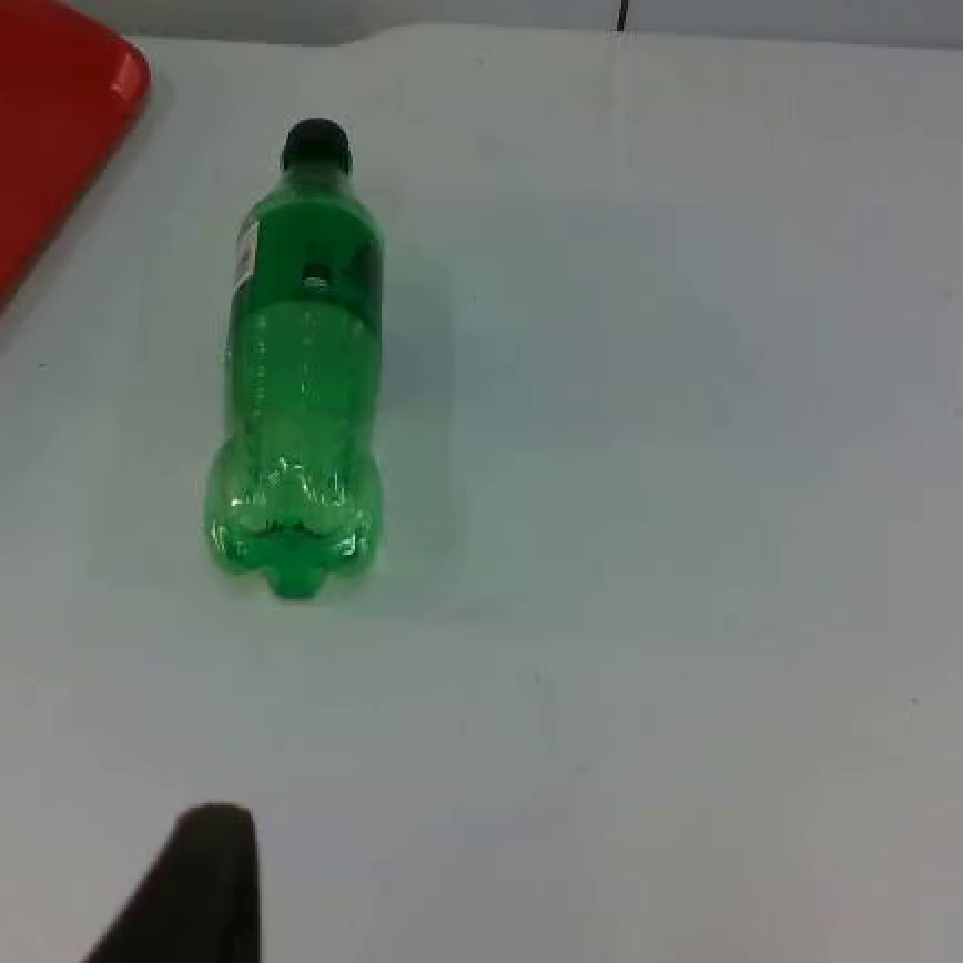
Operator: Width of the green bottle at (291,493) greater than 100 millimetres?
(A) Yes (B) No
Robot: (B)
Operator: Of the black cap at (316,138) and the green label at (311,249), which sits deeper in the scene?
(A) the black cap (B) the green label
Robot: (A)
